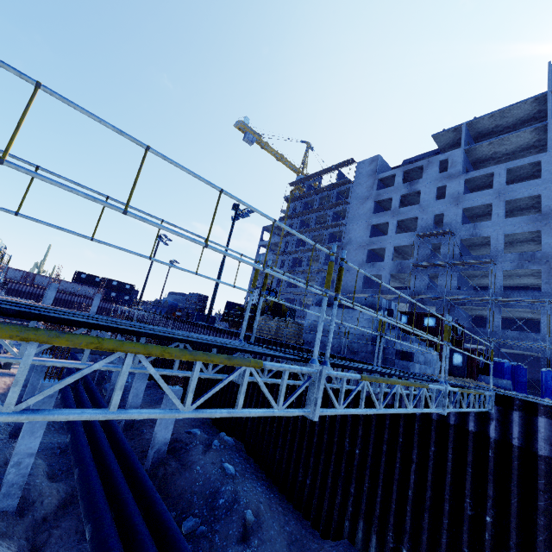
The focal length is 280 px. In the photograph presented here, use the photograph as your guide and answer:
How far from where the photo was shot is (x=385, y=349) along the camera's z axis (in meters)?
11.3

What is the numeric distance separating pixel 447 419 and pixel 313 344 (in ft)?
21.7

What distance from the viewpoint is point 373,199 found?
43.5 metres

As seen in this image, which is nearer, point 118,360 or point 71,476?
point 71,476

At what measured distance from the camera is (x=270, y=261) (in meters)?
4.56

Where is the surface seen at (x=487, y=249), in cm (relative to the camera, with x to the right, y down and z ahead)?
(2649, -329, 3453)

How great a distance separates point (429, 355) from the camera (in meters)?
12.2

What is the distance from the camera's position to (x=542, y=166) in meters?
28.6

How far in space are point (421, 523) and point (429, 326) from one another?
740 inches

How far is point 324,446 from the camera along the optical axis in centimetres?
1142

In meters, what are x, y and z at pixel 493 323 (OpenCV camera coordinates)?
(21.87, 4.81, 27.72)

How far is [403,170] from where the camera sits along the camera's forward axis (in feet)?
135

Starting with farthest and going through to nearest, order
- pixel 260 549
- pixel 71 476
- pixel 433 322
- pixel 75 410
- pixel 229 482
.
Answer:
pixel 433 322 > pixel 71 476 > pixel 229 482 > pixel 260 549 > pixel 75 410

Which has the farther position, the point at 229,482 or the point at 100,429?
the point at 100,429

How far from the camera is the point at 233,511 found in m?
10.6

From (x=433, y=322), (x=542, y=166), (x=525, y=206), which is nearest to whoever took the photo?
(x=433, y=322)

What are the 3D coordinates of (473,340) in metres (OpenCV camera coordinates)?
(20.25, 6.60, 28.36)

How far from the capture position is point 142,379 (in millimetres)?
17078

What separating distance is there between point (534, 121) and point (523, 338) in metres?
27.6

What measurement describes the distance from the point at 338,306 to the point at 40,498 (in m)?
14.9

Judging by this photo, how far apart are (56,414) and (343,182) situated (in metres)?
51.1

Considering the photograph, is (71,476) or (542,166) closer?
(71,476)

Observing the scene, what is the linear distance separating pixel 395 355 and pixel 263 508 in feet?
26.4
